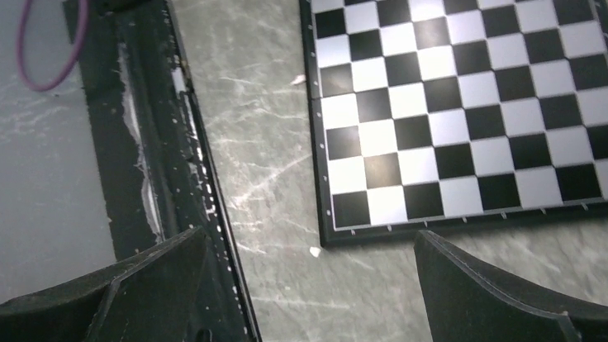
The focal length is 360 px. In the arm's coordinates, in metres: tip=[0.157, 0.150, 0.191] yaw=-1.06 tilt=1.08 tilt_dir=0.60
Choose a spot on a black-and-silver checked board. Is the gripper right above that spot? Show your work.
Black-and-silver checked board: pixel (477, 121)
Going straight down, the gripper lands at: (351, 254)
Gap right in the picture ~ 0.115 m
Gap up in the picture ~ 0.115 m
Picture right, in the arm's axes = (cos(yaw), sin(yaw)) = (cos(-1.06), sin(-1.06)) = (0.489, -0.872)
Picture up, in the arm's axes = (-sin(yaw), cos(yaw)) = (0.872, 0.489)
Move = gap right * picture right + gap up * picture up = 0.115 * (0.489, -0.872) + 0.115 * (0.872, 0.489) = (0.157, -0.044) m
Target = tip + move = (0.157, 0.150) + (0.157, -0.044) = (0.314, 0.106) m
Distance to move = sqrt(0.157**2 + (-0.044)**2) = 0.163 m
Lined up (within 0.02 m)? 0.163 >= 0.02, so no
